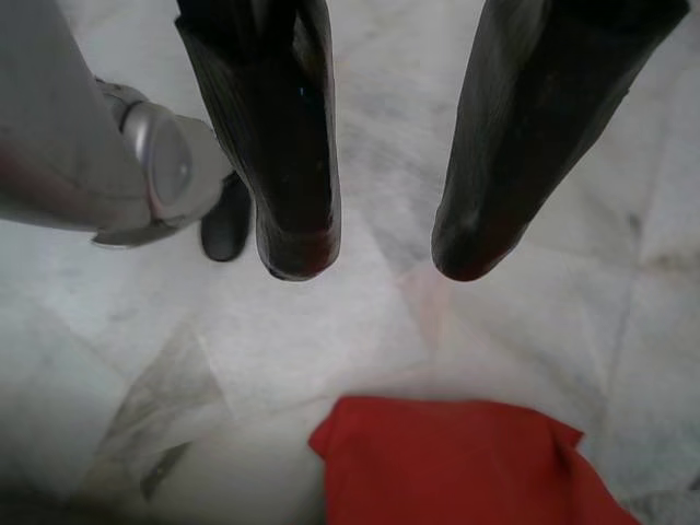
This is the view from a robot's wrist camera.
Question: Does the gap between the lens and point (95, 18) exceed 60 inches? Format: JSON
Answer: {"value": false}

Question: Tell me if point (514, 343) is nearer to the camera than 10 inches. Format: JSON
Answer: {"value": false}

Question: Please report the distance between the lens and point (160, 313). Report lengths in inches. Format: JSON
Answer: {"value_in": 24.2}

